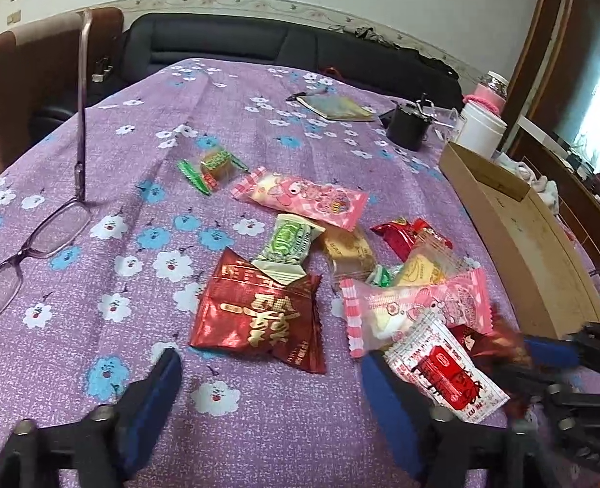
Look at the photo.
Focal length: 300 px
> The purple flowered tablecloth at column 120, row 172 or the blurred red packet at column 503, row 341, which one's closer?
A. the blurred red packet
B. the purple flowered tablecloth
A
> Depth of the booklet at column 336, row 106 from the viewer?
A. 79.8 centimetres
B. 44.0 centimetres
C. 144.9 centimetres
B
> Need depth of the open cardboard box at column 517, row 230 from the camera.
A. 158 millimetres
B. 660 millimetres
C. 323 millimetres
C
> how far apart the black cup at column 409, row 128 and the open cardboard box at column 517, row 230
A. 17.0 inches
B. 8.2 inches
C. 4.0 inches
B
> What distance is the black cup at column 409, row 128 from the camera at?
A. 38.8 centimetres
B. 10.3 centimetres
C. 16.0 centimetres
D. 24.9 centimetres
A
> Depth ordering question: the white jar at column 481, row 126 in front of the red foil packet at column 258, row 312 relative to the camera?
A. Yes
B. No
B
